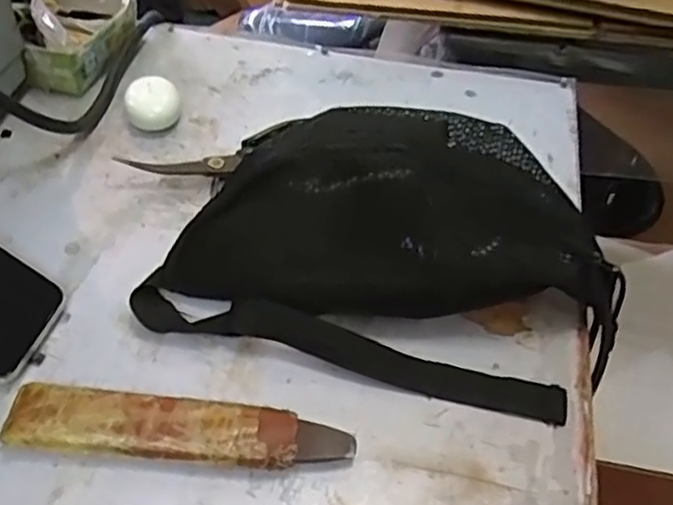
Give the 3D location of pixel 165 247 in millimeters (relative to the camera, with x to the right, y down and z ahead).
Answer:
(-120, -3, 464)

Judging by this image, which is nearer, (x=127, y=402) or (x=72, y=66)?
(x=127, y=402)

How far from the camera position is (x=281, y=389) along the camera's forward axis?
39.7 cm

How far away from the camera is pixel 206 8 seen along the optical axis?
224.1 centimetres

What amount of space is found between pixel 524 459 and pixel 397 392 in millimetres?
77

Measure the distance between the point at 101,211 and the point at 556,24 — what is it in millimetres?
444

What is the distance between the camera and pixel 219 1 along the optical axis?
7.260 ft

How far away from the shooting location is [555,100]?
0.617m

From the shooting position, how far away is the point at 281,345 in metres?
0.409

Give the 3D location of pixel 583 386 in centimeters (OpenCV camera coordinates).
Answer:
(14.5, 8.0, 41.3)

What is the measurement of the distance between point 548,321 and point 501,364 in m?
0.050

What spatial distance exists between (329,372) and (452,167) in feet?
0.475

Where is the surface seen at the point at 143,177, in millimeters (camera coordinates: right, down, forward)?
(-150, -58, 514)

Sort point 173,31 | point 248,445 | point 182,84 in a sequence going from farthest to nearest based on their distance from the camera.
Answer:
point 173,31
point 182,84
point 248,445

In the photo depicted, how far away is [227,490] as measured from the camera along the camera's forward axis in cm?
35.0

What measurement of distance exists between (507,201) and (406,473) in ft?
0.573

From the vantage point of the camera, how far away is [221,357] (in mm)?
407

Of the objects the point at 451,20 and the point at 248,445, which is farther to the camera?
the point at 451,20

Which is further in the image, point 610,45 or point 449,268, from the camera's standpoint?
point 610,45

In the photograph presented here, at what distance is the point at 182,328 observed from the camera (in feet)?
1.335

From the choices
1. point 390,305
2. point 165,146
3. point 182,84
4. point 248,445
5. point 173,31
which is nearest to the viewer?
point 248,445

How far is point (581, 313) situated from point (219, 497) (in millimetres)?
254

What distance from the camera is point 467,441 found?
383mm
